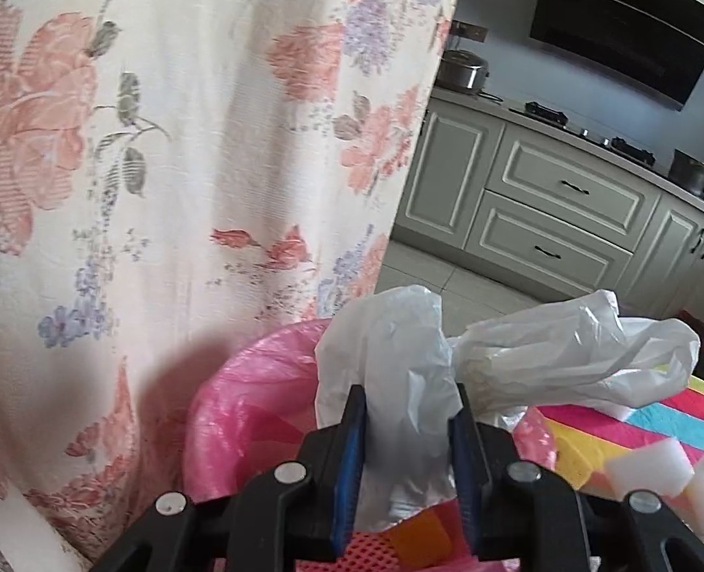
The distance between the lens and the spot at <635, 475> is 0.275 metres.
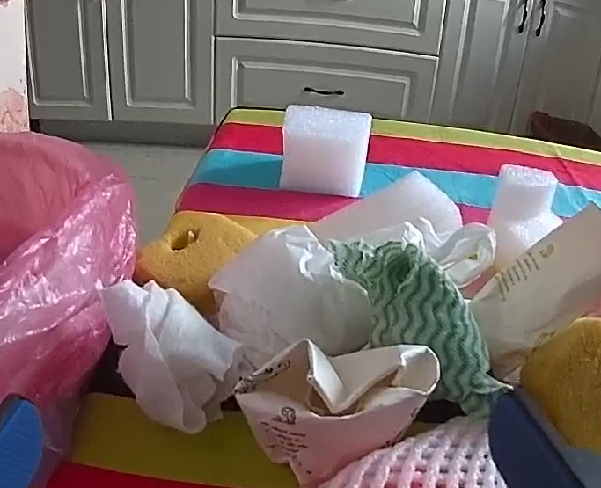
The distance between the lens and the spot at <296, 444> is 0.197 metres.
